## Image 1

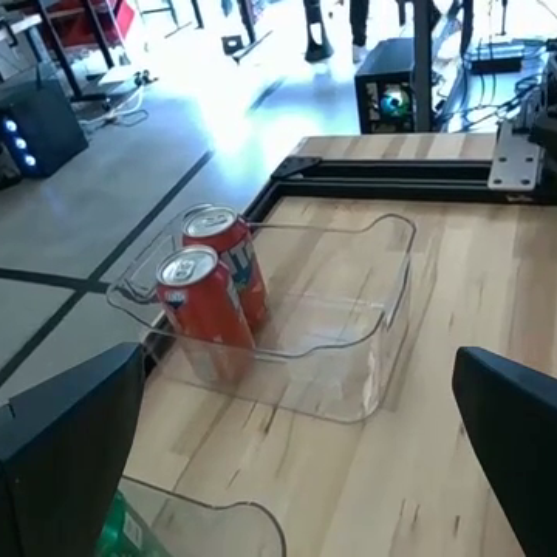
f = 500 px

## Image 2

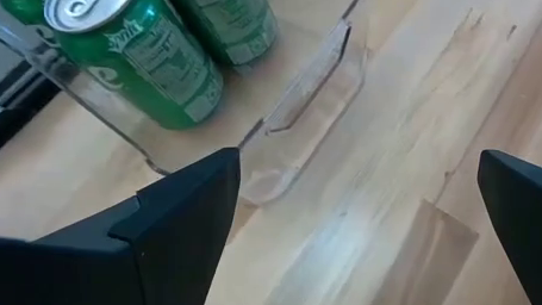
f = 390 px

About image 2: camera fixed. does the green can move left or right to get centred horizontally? right
